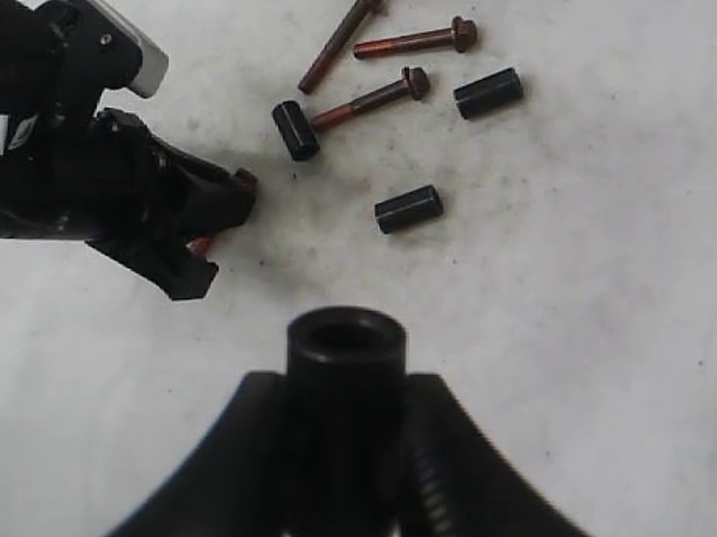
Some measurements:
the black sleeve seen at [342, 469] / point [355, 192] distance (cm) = 33.7
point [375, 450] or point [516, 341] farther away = point [516, 341]
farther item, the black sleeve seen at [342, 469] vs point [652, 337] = point [652, 337]
